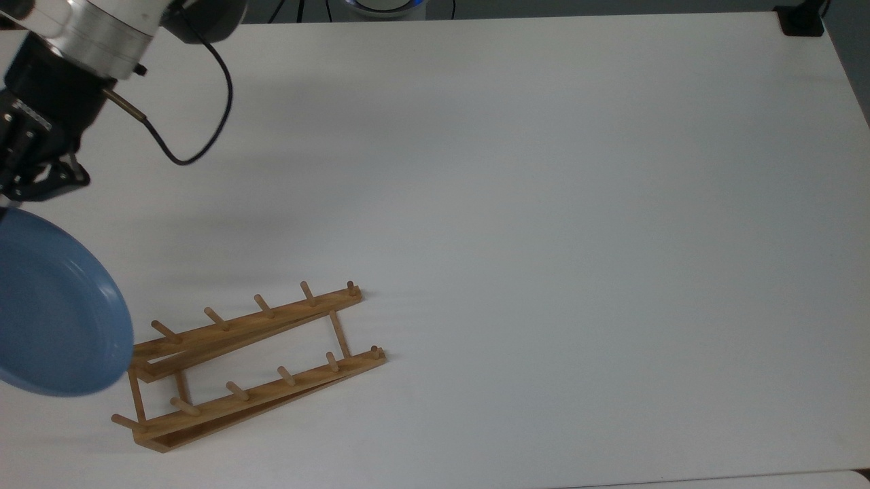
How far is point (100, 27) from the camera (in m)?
0.493
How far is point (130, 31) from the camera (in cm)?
50.9
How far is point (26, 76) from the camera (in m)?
0.498
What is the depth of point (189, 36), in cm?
62.7
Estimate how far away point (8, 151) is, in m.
0.534
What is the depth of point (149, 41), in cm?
53.4
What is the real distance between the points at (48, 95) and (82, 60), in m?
0.040
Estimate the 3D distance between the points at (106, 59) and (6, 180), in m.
0.144
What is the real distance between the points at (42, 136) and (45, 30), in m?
0.094
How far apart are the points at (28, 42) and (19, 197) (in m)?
0.133
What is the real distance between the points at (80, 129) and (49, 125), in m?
0.023
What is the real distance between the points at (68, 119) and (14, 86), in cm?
4.4
